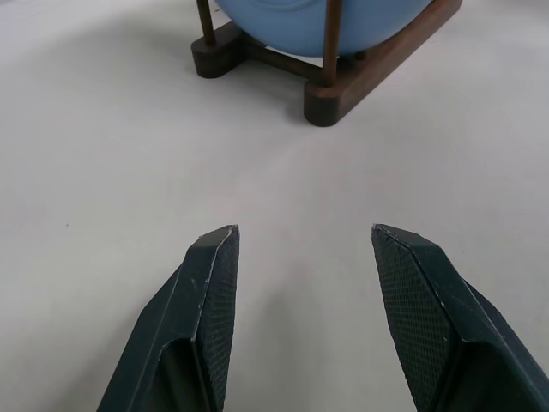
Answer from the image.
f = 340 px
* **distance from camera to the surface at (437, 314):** 6.4 cm.
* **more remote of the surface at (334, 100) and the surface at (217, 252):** The surface at (334, 100).
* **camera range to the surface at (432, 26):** 28.2 cm.
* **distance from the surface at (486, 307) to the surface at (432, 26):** 29.3 cm.
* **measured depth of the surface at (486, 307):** 6.4 cm.
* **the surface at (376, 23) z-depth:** 17.5 cm.
